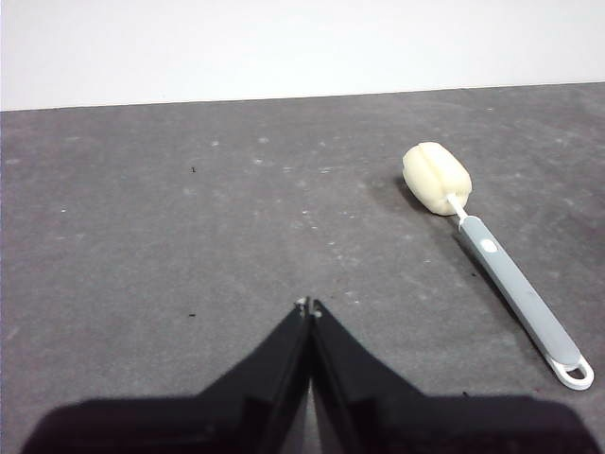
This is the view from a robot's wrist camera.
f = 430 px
Prompt: If each half of the frame held a separate inventory, which half's inventory, right or left, would be missing the sponge?
Response: left

Prompt: As a shutter curtain closes across the frame starting from the left, which is hidden last, the handle or the sponge?
Response: the handle

Prompt: If the photo were flipped upside down, which of the handle or the sponge would end up nearer the bottom edge?
Response: the sponge

Prompt: If y grows downward from the top of the photo, does the handle have a smaller y than the sponge?
Response: no

